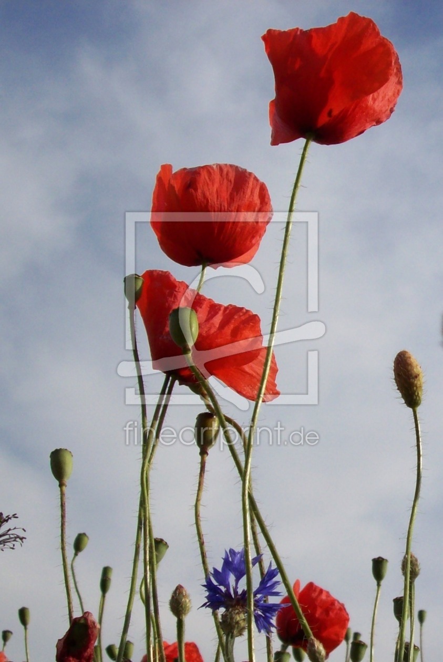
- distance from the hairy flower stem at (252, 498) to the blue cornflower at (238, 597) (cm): 4.5
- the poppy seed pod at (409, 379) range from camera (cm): 46.6
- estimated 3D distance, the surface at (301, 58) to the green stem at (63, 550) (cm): 23.1
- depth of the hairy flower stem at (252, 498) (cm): 40.1
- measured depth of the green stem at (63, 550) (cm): 47.1
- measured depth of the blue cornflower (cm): 41.9
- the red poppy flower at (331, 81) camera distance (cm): 46.8
